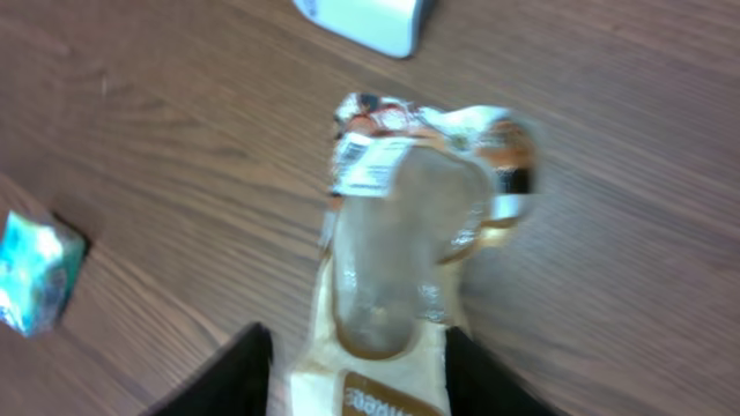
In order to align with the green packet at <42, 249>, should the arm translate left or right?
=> Confirmed: left.
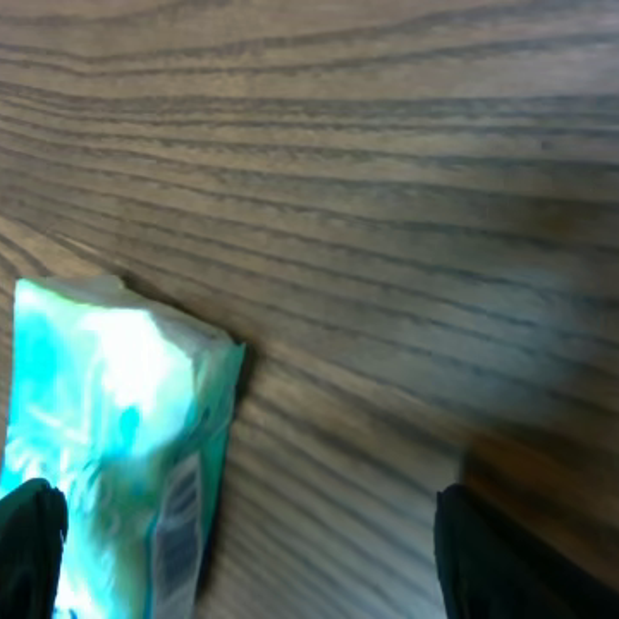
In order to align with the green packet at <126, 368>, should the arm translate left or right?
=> Confirmed: left.
